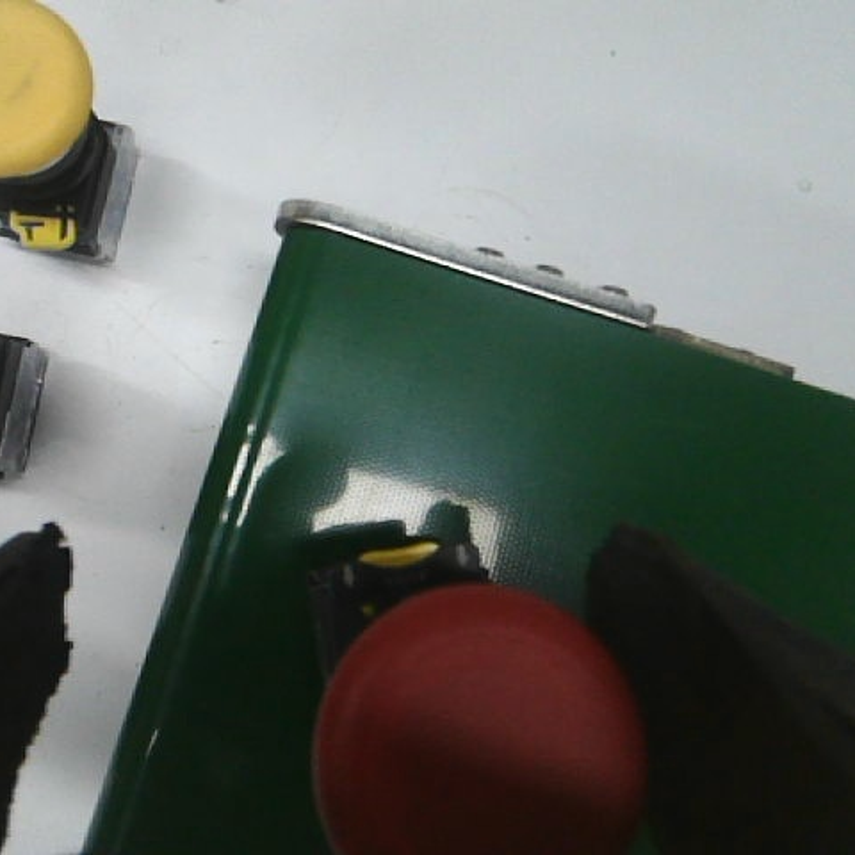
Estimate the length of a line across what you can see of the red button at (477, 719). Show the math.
Physical size ≈ 3.4 cm
Edges: (317, 719), (638, 719)
Size in the image = 638 - 317 = 321 px
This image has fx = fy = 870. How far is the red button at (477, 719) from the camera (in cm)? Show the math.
Depth = focal length · physical size / size in the image = 870 · 3.4 / 321 = 9.2 cm
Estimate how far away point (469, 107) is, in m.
0.261
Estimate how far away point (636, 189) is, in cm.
26.2
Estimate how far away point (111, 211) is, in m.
0.232
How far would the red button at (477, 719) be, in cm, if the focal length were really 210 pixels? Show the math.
Depth = focal length · physical size / size in the image = 210 · 3.4 / 321 = 2.2 cm
